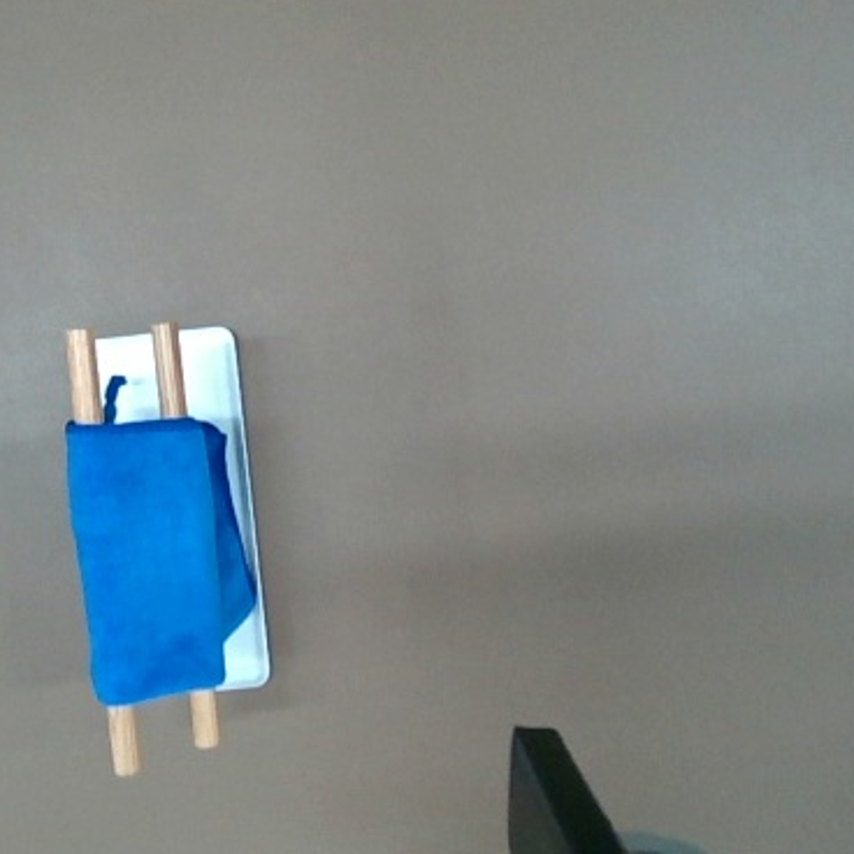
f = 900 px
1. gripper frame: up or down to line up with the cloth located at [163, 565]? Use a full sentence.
To aim directly at the cloth located at [163, 565], the end effector must shift, in its own frame, down.
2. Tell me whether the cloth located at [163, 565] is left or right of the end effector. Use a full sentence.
With respect to the fingers, the cloth located at [163, 565] is located on the left.
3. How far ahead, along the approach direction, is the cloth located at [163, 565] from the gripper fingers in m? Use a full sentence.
The approach depth from the fingertips to the cloth located at [163, 565] is about 0.318 m.
